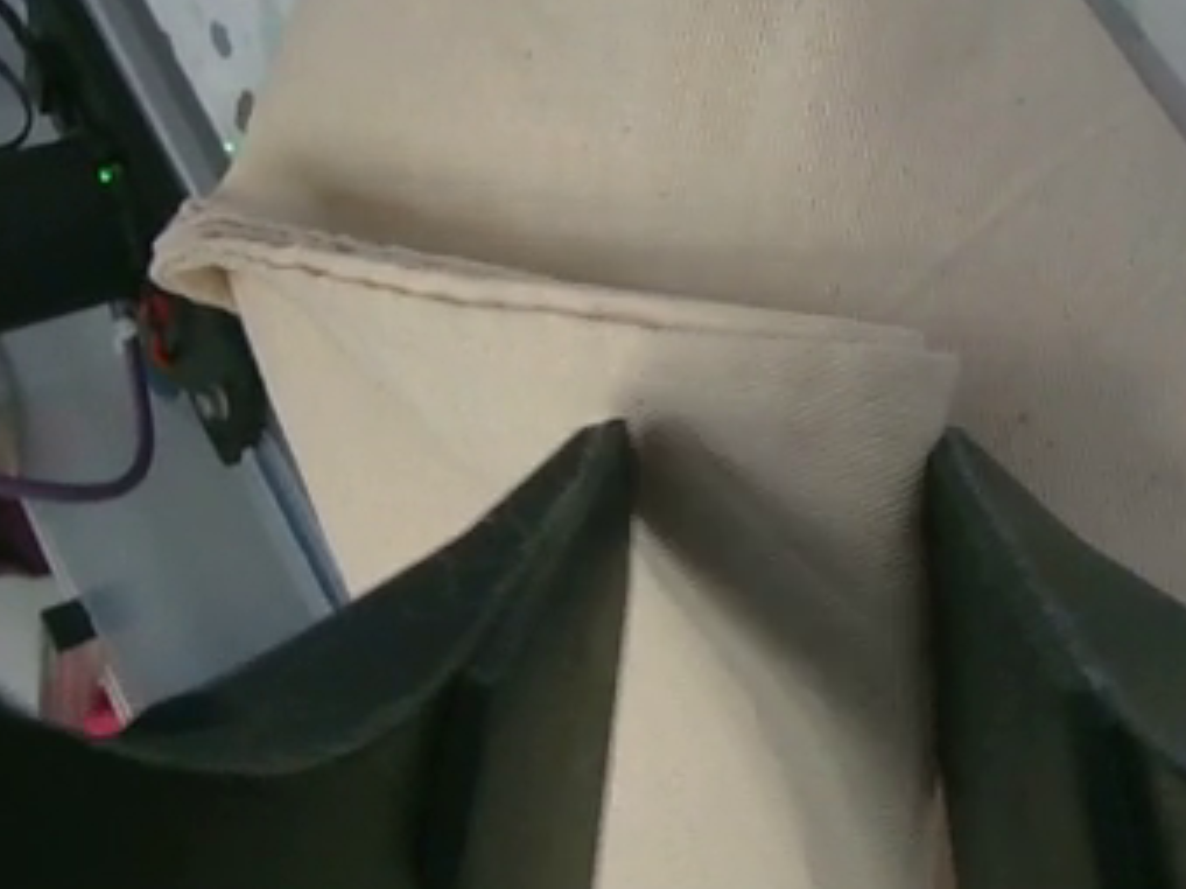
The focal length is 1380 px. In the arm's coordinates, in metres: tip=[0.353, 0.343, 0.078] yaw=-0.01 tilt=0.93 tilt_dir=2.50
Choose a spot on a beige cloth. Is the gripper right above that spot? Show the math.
Beige cloth: pixel (673, 50)
Where the gripper would land: (770, 456)
Error right in the picture ≈ -0.032 m
Error up in the picture ≈ 0.038 m
Picture right, in the arm's axes = (cos(yaw), sin(yaw)) = (cos(-0.01), sin(-0.01)) = (1.000, -0.010)
Picture up, in the arm's axes = (-sin(yaw), cos(yaw)) = (0.010, 1.000)
Move = error right × picture right + error up × picture up = -0.032 × (1.000, -0.010) + 0.038 × (0.010, 1.000) = (-0.032, 0.038) m
New position = tip + move = (0.353, 0.343) + (-0.032, 0.038) = (0.321, 0.381) m
Length of the move = √((-0.032)² + 0.038²) = 0.050 m
Lined up (within 0.02 m)? 0.050 ≥ 0.02, so no
